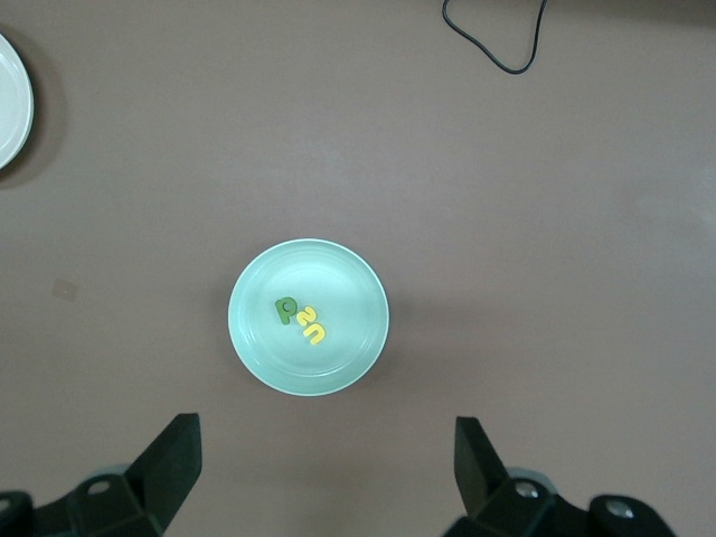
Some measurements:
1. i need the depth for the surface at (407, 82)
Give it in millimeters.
537 millimetres
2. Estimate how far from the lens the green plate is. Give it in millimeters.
559 millimetres
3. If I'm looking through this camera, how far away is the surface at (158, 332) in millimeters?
557 millimetres
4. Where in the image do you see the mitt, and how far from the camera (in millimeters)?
This image doesn't seem to have a mitt in it.
